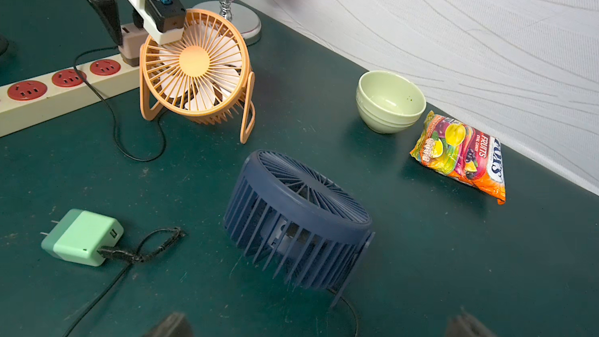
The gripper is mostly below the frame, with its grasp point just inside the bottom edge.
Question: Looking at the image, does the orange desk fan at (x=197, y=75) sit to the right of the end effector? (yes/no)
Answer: no

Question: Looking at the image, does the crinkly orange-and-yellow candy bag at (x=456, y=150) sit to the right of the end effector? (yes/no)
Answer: yes

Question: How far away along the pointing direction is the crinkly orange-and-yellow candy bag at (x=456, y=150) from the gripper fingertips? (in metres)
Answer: 0.343 m or so.

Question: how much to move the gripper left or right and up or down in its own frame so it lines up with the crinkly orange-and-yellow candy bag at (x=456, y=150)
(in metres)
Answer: Go 0.221 m to the right and 0.067 m down.

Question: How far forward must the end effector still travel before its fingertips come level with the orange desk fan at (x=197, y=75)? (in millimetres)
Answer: Estimated 309 mm.

